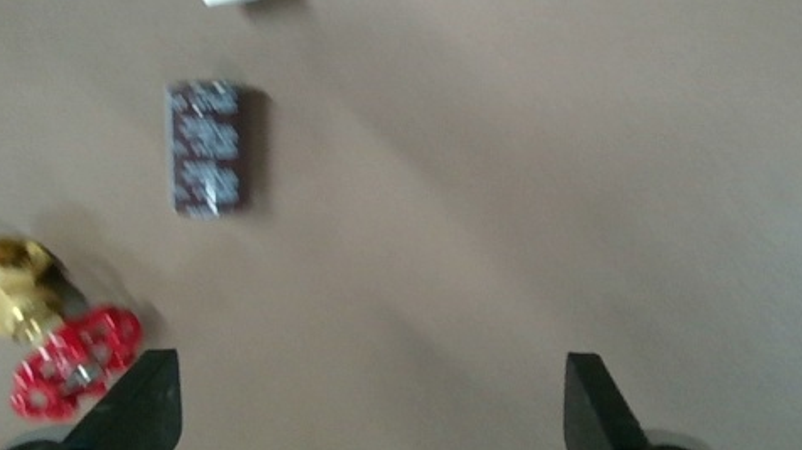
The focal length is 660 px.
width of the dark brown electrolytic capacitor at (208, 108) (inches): 1
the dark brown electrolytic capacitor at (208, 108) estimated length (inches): 2
